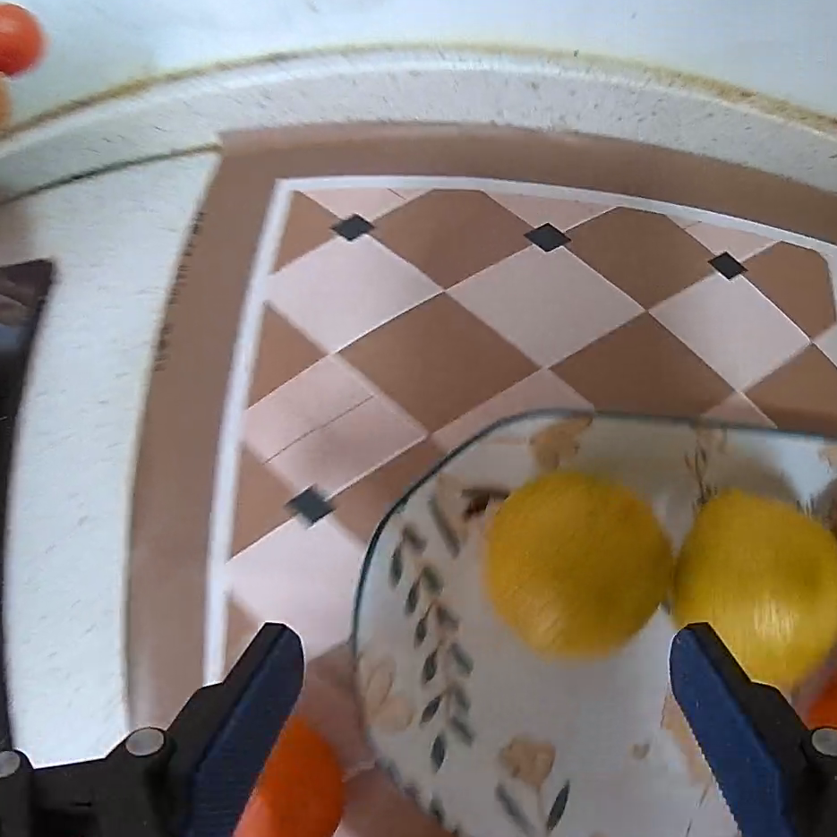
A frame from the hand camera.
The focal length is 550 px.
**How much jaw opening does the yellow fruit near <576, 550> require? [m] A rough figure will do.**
Approx. 0.05 m.

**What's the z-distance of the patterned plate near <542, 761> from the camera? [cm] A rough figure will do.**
Approx. 18 cm.

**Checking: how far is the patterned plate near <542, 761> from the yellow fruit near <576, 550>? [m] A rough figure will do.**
Approx. 0.10 m.

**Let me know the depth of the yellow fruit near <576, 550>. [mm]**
Approx. 141 mm.

